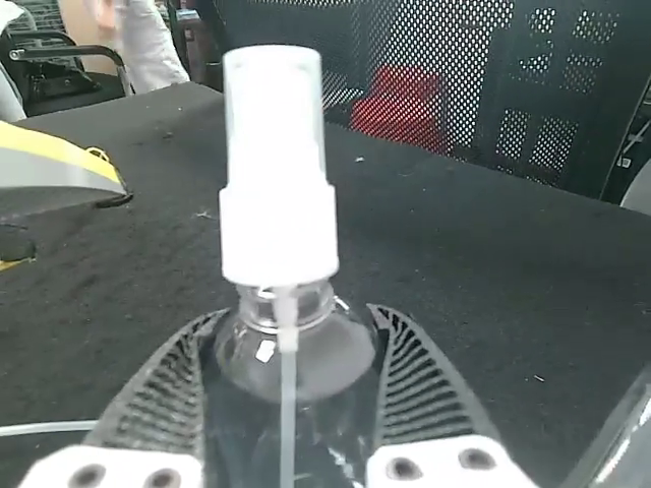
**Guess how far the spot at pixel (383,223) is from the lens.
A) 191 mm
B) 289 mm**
B)

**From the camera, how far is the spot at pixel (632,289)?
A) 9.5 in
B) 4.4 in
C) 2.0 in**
A)

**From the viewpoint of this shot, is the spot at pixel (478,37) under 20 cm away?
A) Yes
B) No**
B)

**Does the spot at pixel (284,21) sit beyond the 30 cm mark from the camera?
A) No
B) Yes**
B)

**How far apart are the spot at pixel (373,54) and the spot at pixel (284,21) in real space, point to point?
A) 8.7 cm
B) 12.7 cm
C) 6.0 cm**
B)

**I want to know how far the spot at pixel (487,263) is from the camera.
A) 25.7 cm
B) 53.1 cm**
A)

